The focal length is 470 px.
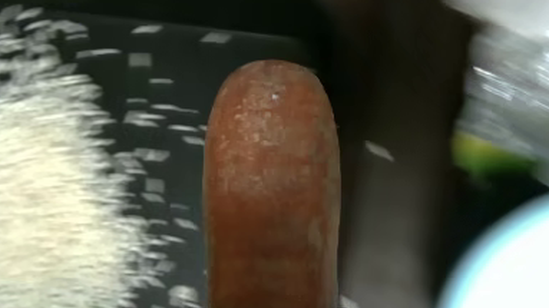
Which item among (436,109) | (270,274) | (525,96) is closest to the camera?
(270,274)

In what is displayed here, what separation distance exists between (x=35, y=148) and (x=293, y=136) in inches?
7.14

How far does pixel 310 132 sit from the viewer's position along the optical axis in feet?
0.271

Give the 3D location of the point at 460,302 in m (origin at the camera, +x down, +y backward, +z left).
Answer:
(0.063, -0.195, -0.079)

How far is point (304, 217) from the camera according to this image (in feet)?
0.258

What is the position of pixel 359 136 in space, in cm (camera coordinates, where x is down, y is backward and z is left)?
(-0.7, -20.3, -3.7)

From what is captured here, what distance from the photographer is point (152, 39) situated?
0.216 m

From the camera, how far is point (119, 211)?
213 mm

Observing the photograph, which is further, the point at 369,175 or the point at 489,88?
the point at 369,175

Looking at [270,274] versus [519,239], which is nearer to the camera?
[270,274]

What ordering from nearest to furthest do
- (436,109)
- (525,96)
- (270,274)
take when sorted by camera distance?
(270,274) < (525,96) < (436,109)

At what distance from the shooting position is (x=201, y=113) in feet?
0.693

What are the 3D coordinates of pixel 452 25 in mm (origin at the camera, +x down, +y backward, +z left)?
(-55, -202, -76)

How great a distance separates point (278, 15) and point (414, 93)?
69mm

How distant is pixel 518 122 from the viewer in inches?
6.80

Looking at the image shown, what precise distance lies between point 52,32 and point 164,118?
0.070 m

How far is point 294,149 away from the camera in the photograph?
0.080 meters

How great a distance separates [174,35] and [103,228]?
95mm

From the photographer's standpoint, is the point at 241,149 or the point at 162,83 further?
the point at 162,83

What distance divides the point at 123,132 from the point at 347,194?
0.347 feet

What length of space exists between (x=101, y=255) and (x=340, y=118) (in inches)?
4.98

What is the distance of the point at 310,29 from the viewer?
8.19 inches

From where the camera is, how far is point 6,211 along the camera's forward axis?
219 mm
